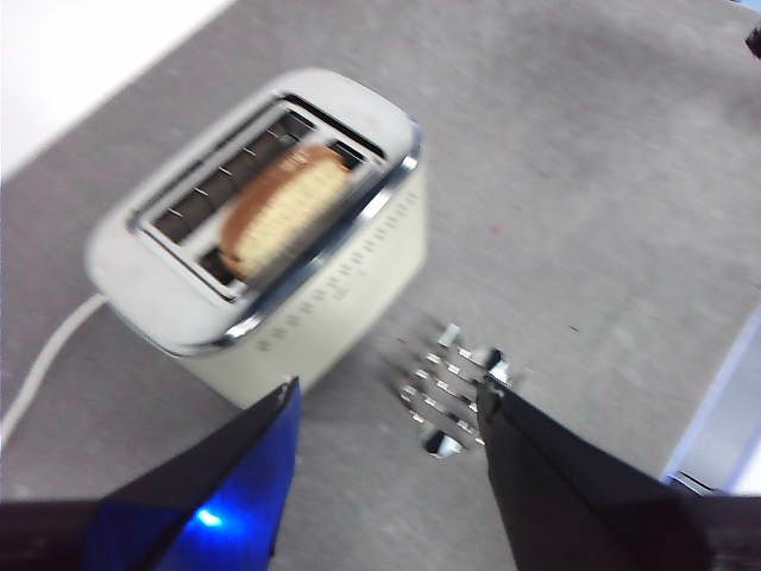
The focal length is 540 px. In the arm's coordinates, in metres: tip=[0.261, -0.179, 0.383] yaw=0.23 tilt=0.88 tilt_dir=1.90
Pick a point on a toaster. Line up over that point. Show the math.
Toaster: pixel (274, 327)
Spot straight below the gripper: (443, 544)
Gap right in the image ≈ -0.105 m
Gap up in the image ≈ 0.124 m
Image right, in the arm's axes = (cos(yaw), sin(yaw)) = (cos(0.23), sin(0.23)) = (0.974, 0.228)
Image up, in the arm's axes = (-sin(yaw), cos(yaw)) = (-0.228, 0.974)
Move = gap right × image right + gap up × image up = -0.105 × (0.974, 0.228) + 0.124 × (-0.228, 0.974) = (-0.131, 0.097) m
New position = tip + move = (0.261, -0.179) + (-0.131, 0.097) = (0.130, -0.082) m
Length of the move = √((-0.131)² + 0.097²) = 0.163 m
Lined up before the move (within 0.02 m)? 0.163 ≥ 0.02, so no
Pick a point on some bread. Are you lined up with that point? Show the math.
Bread: pixel (297, 189)
Spot straight below the gripper: (443, 544)
Gap right in the image ≈ -0.082 m
Gap up in the image ≈ 0.203 m
Image right, in the arm's axes = (cos(yaw), sin(yaw)) = (cos(0.23), sin(0.23)) = (0.974, 0.228)
Image up, in the arm's axes = (-sin(yaw), cos(yaw)) = (-0.228, 0.974)
Move = gap right × image right + gap up × image up = -0.082 × (0.974, 0.228) + 0.203 × (-0.228, 0.974) = (-0.126, 0.179) m
New position = tip + move = (0.261, -0.179) + (-0.126, 0.179) = (0.135, 0.000) m
Length of the move = √((-0.126)² + 0.179²) = 0.219 m
Lined up (within 0.02 m)? 0.219 ≥ 0.02, so no
